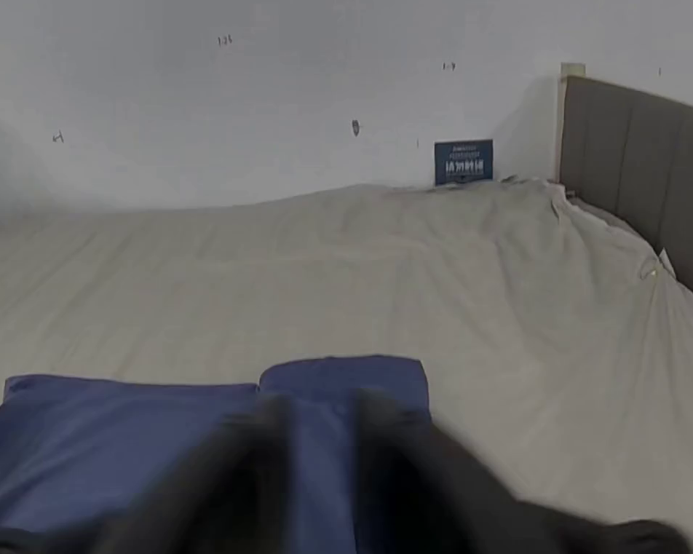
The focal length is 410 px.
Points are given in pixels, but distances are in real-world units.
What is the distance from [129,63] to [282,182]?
59.0 cm

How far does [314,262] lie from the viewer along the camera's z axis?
801 mm

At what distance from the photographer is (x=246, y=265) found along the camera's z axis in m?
0.81

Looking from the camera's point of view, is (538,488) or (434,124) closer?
(538,488)

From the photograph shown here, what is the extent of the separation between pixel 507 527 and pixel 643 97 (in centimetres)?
88.0

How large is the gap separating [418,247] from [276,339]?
0.35m

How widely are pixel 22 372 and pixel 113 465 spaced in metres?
0.28

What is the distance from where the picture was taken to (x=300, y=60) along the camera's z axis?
3.290 feet

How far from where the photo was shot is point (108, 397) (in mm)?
509

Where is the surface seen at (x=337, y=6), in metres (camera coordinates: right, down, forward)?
(-0.018, -0.704, 0.927)

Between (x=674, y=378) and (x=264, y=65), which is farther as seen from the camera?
(x=264, y=65)

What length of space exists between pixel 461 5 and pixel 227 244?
877mm

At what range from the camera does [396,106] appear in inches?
42.18

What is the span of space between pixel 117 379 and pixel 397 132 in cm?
93.3

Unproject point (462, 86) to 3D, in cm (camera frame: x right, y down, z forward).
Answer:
(33.1, -52.1, 103.9)

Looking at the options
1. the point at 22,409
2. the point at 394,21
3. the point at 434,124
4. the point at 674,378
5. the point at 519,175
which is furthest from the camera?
the point at 519,175

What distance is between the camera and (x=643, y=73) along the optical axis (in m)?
0.99

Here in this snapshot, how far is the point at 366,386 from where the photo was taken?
489mm

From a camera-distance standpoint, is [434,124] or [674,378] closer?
[674,378]

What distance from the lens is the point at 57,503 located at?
1.185 ft

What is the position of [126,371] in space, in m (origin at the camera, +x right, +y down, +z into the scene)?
(-0.325, 0.151, 0.557)

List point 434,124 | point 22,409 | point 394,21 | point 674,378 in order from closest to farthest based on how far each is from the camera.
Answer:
point 674,378
point 22,409
point 394,21
point 434,124

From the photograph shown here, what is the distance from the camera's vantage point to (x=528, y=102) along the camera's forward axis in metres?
1.06
